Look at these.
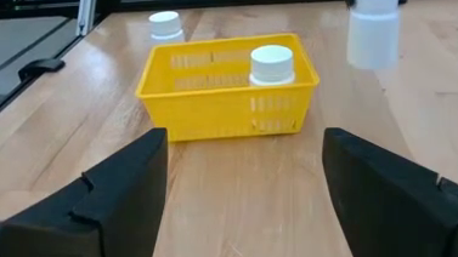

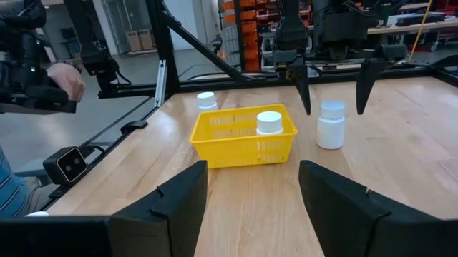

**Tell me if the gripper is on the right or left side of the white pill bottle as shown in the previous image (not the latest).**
left

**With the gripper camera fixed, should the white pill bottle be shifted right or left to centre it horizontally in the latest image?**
left

